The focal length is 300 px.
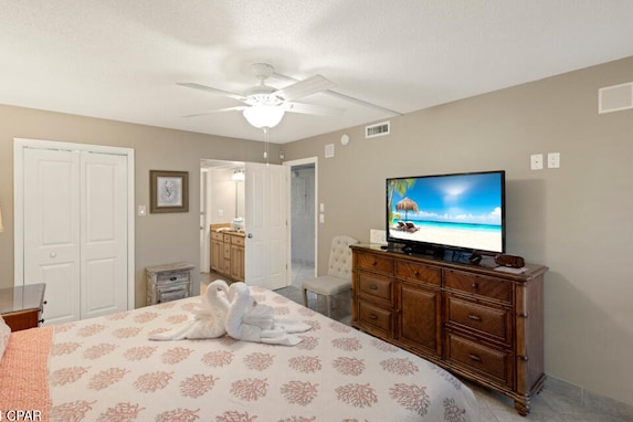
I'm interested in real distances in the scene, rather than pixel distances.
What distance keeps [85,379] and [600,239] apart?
325 cm

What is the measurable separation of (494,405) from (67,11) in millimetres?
3610

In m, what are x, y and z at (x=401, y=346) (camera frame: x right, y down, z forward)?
(0.80, 1.26, 2.89)

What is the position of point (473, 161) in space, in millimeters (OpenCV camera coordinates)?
(1488, -472, 2870)

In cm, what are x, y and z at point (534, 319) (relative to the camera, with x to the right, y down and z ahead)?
(160, 80, 227)

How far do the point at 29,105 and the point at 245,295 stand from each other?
3.26 meters

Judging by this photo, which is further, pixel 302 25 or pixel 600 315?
pixel 600 315

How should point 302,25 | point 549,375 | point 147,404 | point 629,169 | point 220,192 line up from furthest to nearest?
point 220,192 > point 549,375 > point 629,169 > point 302,25 > point 147,404

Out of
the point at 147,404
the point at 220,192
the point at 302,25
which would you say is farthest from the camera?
the point at 220,192

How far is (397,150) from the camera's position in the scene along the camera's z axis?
3.51 m

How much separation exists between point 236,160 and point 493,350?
3943 mm

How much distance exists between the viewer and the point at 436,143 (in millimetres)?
3141

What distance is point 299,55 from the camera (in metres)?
1.99

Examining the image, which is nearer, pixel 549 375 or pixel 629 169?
pixel 629 169

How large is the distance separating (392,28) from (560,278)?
89.0 inches

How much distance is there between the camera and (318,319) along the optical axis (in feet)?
6.87

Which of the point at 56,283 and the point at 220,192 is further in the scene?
the point at 220,192

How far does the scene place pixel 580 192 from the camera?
2.28 meters

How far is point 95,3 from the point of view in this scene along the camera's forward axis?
145 centimetres

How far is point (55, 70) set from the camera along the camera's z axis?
2.21 m

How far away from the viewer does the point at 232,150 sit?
4631 millimetres

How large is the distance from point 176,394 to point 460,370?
2.15 m

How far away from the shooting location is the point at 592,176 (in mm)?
2226
